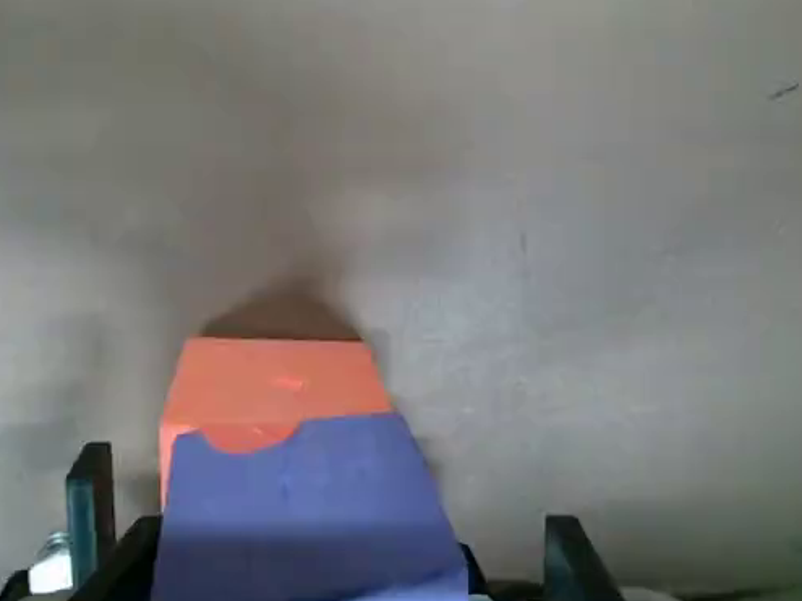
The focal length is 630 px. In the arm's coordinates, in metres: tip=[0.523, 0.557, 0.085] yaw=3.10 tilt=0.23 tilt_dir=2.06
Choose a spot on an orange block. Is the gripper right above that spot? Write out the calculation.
Orange block: at (243, 391)
Going straight down, the gripper lands at: (351, 385)
Error right in the picture ~ -0.031 m
Error up in the picture ~ 0.024 m
Picture right, in the arm's axes = (cos(yaw), sin(yaw)) = (cos(3.10), sin(3.10)) = (-0.999, 0.042)
Picture up, in the arm's axes = (-sin(yaw), cos(yaw)) = (-0.042, -0.999)
Move = error right * picture right + error up * picture up = -0.031 * (-0.999, 0.042) + 0.024 * (-0.042, -0.999) = (0.030, -0.025) m
Target = tip + move = (0.523, 0.557) + (0.030, -0.025) = (0.553, 0.532) m
Length of the move = sqrt(0.030**2 + (-0.025)**2) = 0.039 m
Lined up (within 0.02 m)? 0.039 >= 0.02, so no
